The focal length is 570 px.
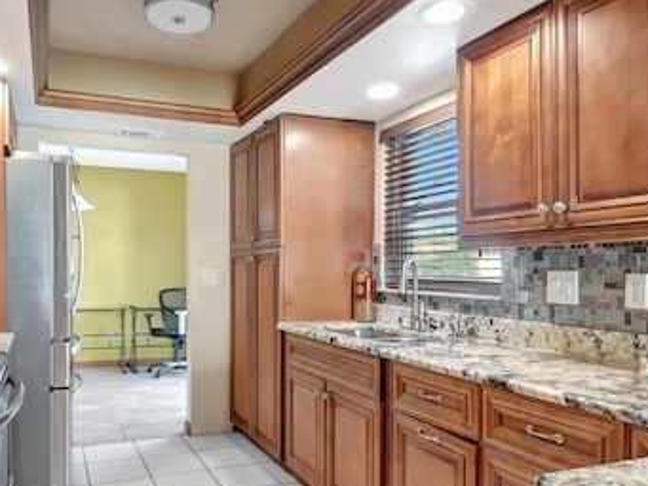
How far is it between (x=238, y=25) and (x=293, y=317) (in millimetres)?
1612

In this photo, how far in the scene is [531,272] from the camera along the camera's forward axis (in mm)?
2432

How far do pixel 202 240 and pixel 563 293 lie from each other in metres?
2.45

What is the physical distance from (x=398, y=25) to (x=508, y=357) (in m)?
1.27

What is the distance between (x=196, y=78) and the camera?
3407 millimetres

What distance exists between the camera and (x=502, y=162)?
2.16 m

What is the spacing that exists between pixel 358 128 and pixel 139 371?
13.8ft

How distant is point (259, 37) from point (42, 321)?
1821 mm

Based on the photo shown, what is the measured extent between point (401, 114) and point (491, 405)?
1882 millimetres

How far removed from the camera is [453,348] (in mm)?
2377

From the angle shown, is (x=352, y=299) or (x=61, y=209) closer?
(x=61, y=209)

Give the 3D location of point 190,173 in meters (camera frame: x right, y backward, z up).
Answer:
(-0.95, -3.97, 0.49)

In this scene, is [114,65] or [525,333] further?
[114,65]

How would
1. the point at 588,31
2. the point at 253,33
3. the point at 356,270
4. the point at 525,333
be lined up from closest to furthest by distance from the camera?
the point at 588,31
the point at 525,333
the point at 253,33
the point at 356,270

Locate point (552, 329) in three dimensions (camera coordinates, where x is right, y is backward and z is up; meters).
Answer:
(0.85, -2.29, -0.33)

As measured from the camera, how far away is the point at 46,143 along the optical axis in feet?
11.5

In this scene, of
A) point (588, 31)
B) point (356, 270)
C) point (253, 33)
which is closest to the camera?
point (588, 31)

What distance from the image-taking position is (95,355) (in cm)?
635

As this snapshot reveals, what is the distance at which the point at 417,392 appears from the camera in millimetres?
2161

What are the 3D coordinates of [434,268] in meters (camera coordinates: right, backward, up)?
(0.55, -3.02, -0.13)

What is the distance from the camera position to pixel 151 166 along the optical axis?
21.3 ft

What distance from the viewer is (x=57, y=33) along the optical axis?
111 inches

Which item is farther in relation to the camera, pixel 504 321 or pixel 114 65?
pixel 114 65
